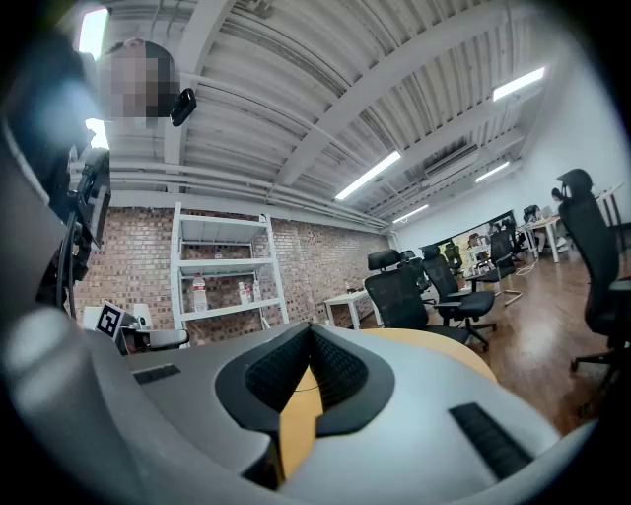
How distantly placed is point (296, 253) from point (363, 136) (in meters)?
2.083

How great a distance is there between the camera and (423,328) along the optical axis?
0.984 m

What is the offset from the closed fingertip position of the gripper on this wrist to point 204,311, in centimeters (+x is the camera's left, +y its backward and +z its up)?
(85.6, -85.8, -41.6)

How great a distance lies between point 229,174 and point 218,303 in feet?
5.064

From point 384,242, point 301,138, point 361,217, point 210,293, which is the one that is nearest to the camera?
point 210,293

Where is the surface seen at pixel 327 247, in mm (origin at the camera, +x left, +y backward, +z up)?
(-259, -2940, 85)

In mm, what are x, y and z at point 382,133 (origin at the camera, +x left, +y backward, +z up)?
(-1002, -1765, 1756)

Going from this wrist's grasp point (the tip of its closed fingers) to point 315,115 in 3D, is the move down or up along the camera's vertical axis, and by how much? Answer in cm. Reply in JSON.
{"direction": "up", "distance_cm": 165.2}

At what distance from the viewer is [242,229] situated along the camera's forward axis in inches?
59.02

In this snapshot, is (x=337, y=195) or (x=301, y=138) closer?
(x=301, y=138)

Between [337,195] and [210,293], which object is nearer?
[210,293]

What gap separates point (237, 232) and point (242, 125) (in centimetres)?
125.9

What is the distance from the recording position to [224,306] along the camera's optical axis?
1525 millimetres

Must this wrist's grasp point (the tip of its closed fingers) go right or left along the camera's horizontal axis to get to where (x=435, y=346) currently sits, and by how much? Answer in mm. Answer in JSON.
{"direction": "right", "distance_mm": 413}

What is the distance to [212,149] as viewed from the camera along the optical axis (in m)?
1.427

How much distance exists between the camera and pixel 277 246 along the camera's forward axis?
2.248 metres

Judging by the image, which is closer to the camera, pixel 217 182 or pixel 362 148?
pixel 217 182

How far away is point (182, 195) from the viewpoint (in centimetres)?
154.0

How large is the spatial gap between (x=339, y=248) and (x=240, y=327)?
7.782ft

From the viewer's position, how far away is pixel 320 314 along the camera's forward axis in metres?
2.316

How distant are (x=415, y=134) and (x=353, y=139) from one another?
1.103 m

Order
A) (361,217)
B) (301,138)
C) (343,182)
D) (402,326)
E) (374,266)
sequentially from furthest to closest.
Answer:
(361,217)
(343,182)
(301,138)
(374,266)
(402,326)

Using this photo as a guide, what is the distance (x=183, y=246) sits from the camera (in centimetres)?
141.8

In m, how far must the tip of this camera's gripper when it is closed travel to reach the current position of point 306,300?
2.244

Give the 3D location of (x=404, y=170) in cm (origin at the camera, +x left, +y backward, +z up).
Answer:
(-165.1, -229.0, 149.2)

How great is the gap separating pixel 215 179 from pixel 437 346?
2.591 meters

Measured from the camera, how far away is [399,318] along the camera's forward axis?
103.6cm
